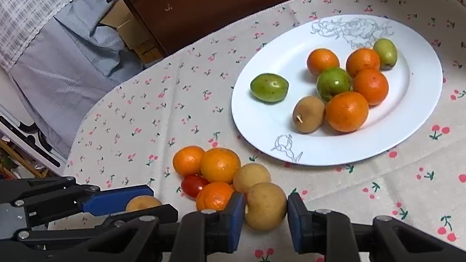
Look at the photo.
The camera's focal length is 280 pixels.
(1) Does the tan longan near (308, 114) measure wider than 0.013 m across? Write 1 for yes and 0 for no.
Solution: 1
(2) Depth reading at the white plate near (415, 113), in m? Just the number.
Solution: 0.193
